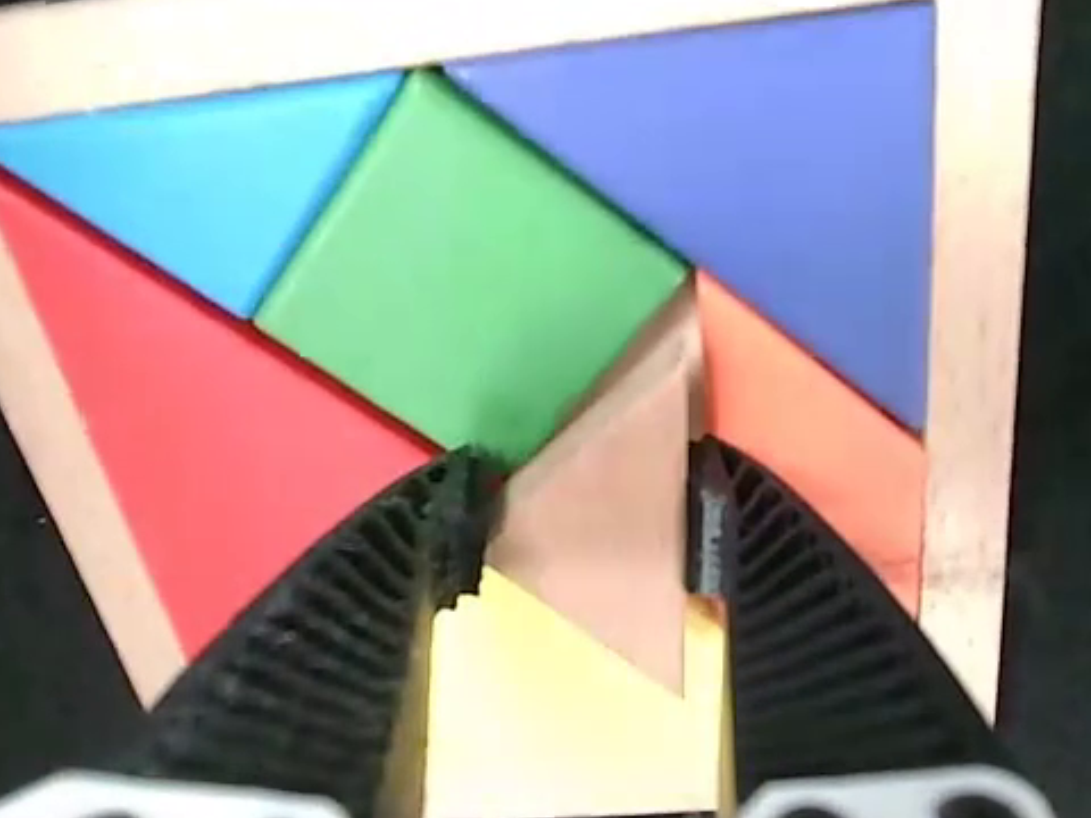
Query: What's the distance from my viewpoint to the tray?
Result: About 12.5 centimeters
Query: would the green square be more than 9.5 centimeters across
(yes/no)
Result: No
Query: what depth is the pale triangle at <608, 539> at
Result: About 13.0 centimeters
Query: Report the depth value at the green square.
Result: About 12.7 centimeters
